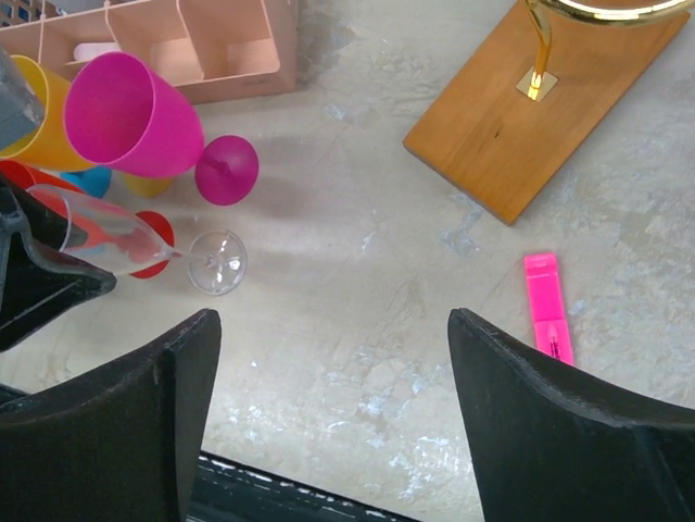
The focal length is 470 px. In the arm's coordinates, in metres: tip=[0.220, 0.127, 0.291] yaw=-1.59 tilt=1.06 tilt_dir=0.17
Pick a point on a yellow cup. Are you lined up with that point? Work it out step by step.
Yellow cup: pixel (40, 149)
Where the gripper would land if lowered straight down: (437, 325)
Offset right in the picture ≈ -0.285 m
Offset up in the picture ≈ 0.137 m
Picture right, in the arm's axes = (cos(yaw), sin(yaw)) = (cos(-1.59), sin(-1.59)) = (-0.019, -1.000)
Picture up, in the arm's axes = (-sin(yaw), cos(yaw)) = (1.000, -0.019)
Move = offset right * picture right + offset up * picture up = -0.285 * (-0.019, -1.000) + 0.137 * (1.000, -0.019) = (0.142, 0.282) m
New position = tip + move = (0.220, 0.127) + (0.142, 0.282) = (0.362, 0.409) m
Length of the move = sqrt(0.142^2 + 0.282^2) = 0.316 m
Lined up (within 0.02 m)? 0.316 >= 0.02, so no
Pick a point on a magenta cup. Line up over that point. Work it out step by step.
Magenta cup: pixel (117, 119)
Where the gripper would land if lowered straight down: (437, 325)
Offset right in the picture ≈ -0.239 m
Offset up in the picture ≈ 0.168 m
Picture right, in the arm's axes = (cos(yaw), sin(yaw)) = (cos(-1.59), sin(-1.59)) = (-0.019, -1.000)
Picture up, in the arm's axes = (-sin(yaw), cos(yaw)) = (1.000, -0.019)
Move = offset right * picture right + offset up * picture up = -0.239 * (-0.019, -1.000) + 0.168 * (1.000, -0.019) = (0.173, 0.236) m
New position = tip + move = (0.220, 0.127) + (0.173, 0.236) = (0.393, 0.363) m
Length of the move = sqrt(0.173^2 + 0.236^2) = 0.293 m
Lined up before the move (within 0.02 m)? 0.293 >= 0.02, so no
